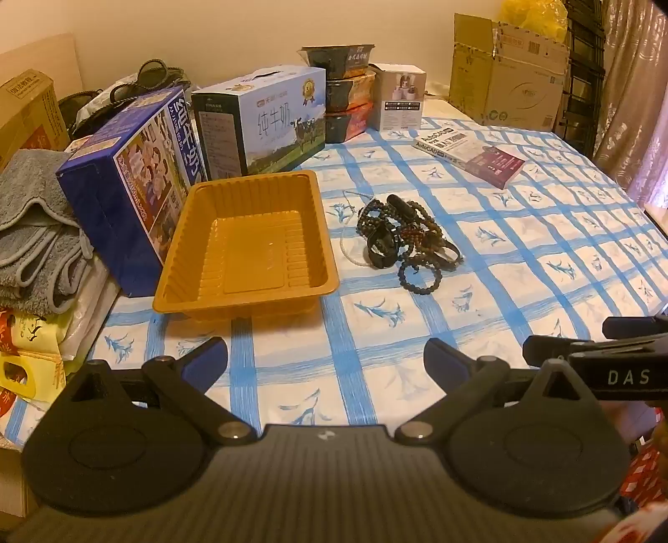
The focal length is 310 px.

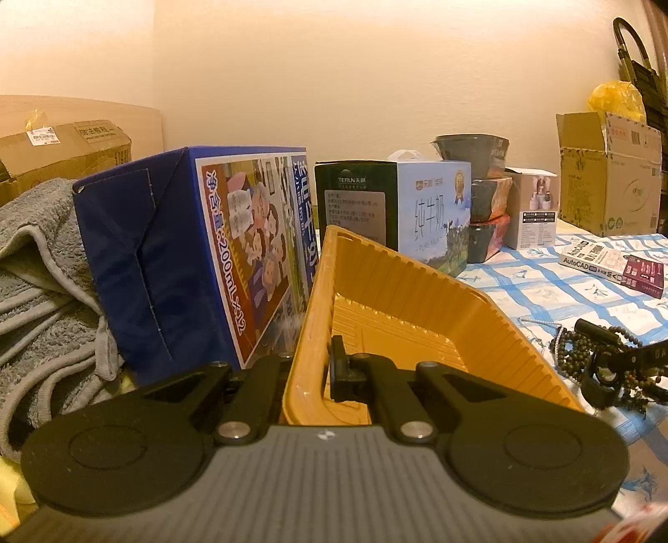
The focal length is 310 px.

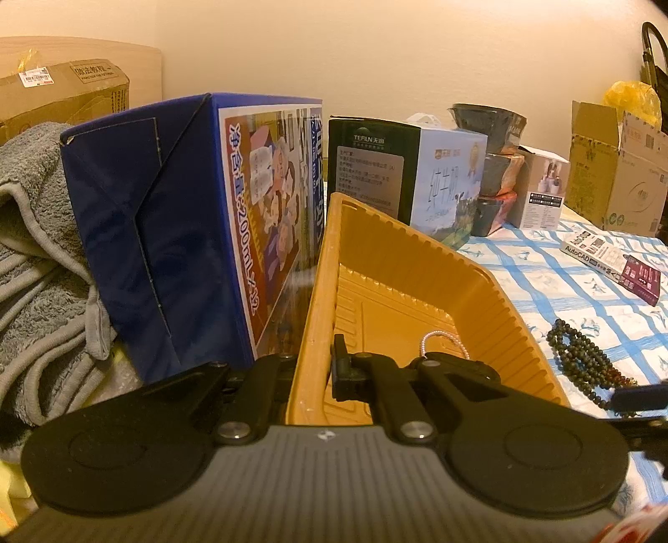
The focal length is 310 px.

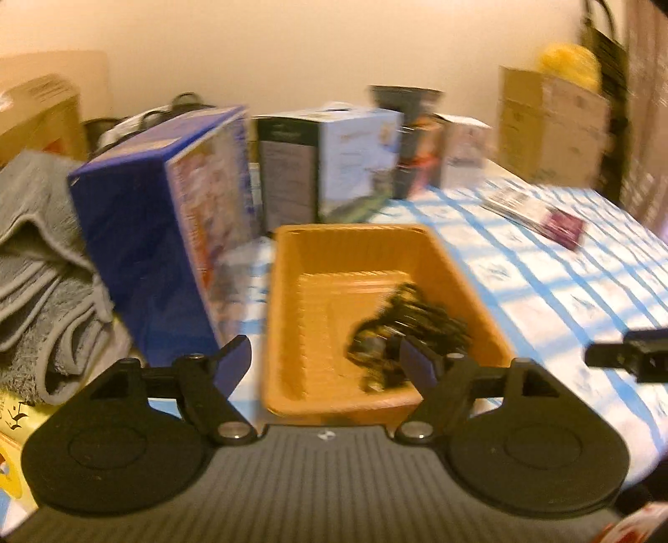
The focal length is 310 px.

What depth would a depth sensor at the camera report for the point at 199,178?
approx. 0.218 m

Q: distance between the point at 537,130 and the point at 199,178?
approx. 1.045 m

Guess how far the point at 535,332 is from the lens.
approx. 0.323 m

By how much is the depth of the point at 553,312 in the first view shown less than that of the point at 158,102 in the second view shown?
0.724 m

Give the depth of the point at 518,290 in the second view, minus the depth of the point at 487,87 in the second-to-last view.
-0.539 m

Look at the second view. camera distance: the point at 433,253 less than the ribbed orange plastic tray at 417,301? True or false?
false

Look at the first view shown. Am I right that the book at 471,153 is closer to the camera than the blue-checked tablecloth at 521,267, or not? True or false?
false

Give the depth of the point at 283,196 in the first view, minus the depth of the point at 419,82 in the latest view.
-0.607 m

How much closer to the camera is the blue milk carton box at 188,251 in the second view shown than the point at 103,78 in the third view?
0.321 m

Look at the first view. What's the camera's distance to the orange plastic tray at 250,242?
approx. 0.470 m

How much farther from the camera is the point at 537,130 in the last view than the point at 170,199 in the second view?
0.653 m

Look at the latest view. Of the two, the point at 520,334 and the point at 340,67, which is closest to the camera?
the point at 520,334

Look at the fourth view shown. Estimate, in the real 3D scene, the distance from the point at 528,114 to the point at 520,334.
approx. 0.888 m

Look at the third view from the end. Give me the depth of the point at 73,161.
approx. 0.430 m

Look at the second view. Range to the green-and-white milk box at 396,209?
approx. 0.328 m

